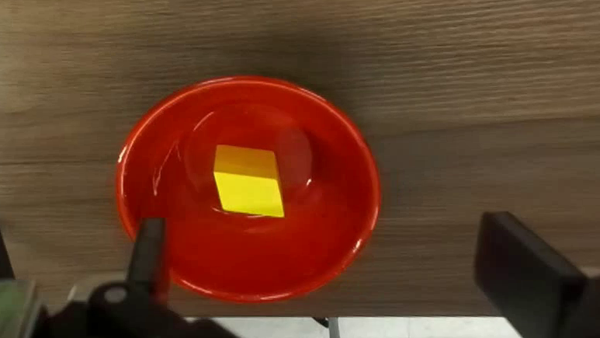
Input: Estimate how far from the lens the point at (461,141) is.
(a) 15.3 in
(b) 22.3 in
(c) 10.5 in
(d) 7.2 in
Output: (a) 15.3 in
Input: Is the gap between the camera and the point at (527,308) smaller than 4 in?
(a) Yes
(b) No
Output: (b) No
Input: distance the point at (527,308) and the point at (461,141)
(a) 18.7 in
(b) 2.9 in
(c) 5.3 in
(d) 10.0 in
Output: (d) 10.0 in
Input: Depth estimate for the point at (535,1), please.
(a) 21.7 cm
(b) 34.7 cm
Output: (b) 34.7 cm
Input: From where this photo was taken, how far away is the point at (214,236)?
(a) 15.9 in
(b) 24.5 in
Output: (a) 15.9 in
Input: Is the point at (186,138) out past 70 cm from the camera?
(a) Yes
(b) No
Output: (b) No
